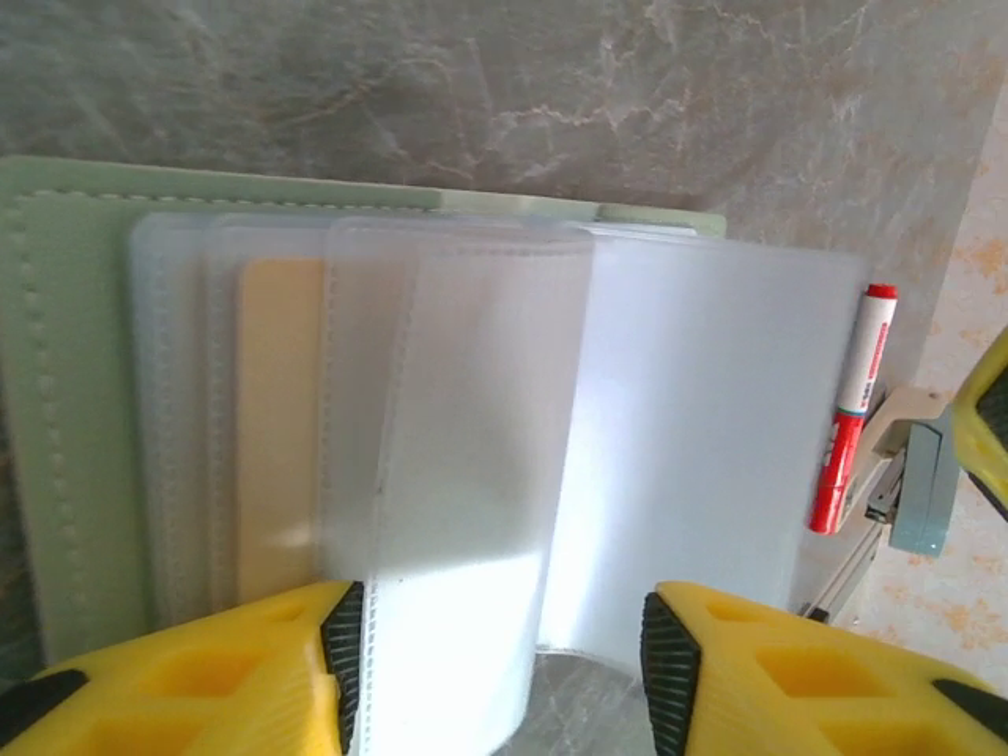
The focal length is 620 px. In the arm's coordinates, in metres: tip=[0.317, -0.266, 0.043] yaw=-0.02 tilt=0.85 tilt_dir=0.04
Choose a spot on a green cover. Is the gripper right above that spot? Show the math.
Green cover: pixel (68, 211)
Where the gripper would land: (459, 580)
Gap right in the picture ~ -0.033 m
Gap up in the picture ~ 0.061 m
Picture right, in the arm's axes = (cos(yaw), sin(yaw)) = (cos(-0.02), sin(-0.02)) = (1.000, -0.020)
Picture up, in the arm's axes = (-sin(yaw), cos(yaw)) = (0.020, 1.000)
Move = gap right * picture right + gap up * picture up = -0.033 * (1.000, -0.020) + 0.061 * (0.020, 1.000) = (-0.032, 0.062) m
Goal = tip + move = (0.317, -0.266) + (-0.032, 0.062) = (0.285, -0.204) m
Length of the move = sqrt((-0.032)**2 + 0.062**2) = 0.070 m
Lined up (within 0.02 m)? 0.070 >= 0.02, so no
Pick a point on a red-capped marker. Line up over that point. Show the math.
Red-capped marker: pixel (876, 311)
Where the gripper would land: (459, 580)
Gap right in the picture ~ 0.303 m
Gap up in the picture ~ -0.027 m, after correcting for the viewing angle (in raw pixels, the point is above the landing spot)
Picture right, in the arm's axes = (cos(yaw), sin(yaw)) = (cos(-0.02), sin(-0.02)) = (1.000, -0.020)
Picture up, in the arm's axes = (-sin(yaw), cos(yaw)) = (0.020, 1.000)
Move = gap right * picture right + gap up * picture up = 0.303 * (1.000, -0.020) + (-0.027) * (0.020, 1.000) = (0.302, -0.033) m
Goal = tip + move = (0.317, -0.266) + (0.302, -0.033) = (0.619, -0.299) m
Length of the move = sqrt(0.302**2 + (-0.033)**2) = 0.304 m
Lined up before moving (within 0.02 m)? 0.304 >= 0.02, so no
